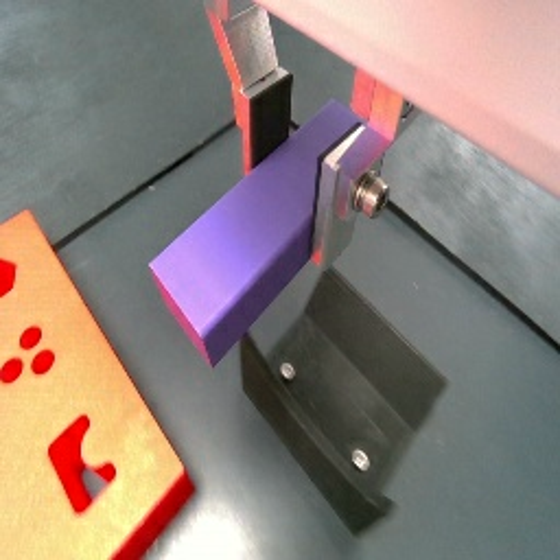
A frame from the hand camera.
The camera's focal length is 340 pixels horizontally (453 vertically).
Q: Looking at this photo, what's the depth of point (x=480, y=464)? Tell me briefly.
A: The distance between the lens and point (x=480, y=464) is 26.7 centimetres.
Q: is point (x=517, y=305) closer than 80 centimetres to the camera
A: Yes
Q: Report the depth value at point (x=491, y=197). Answer in a sentence.
A: Seen from the camera, point (x=491, y=197) lies at a depth of 33.4 centimetres.
Q: I want to know how far point (x=377, y=243) is from the camera. Answer in a sentence.
A: From the viewpoint of this photo, point (x=377, y=243) is 36.4 centimetres away.
